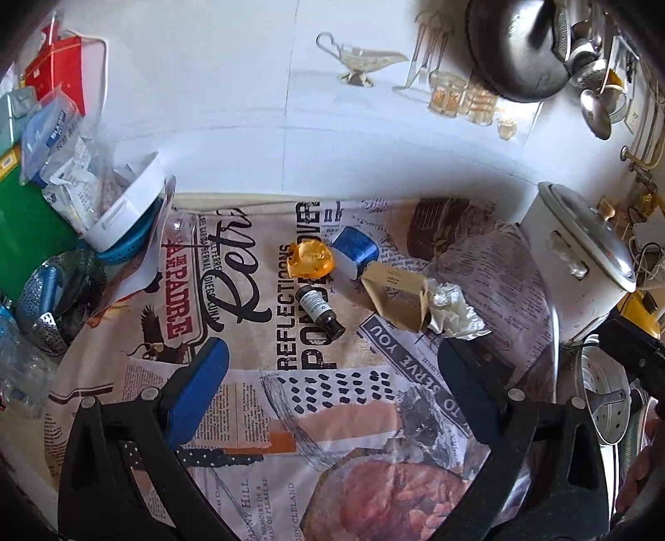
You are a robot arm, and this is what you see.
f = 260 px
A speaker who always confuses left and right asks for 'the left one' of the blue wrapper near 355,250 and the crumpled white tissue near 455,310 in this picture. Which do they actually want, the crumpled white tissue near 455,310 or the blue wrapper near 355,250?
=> the crumpled white tissue
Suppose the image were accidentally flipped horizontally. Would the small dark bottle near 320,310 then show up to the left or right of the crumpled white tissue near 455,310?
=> right
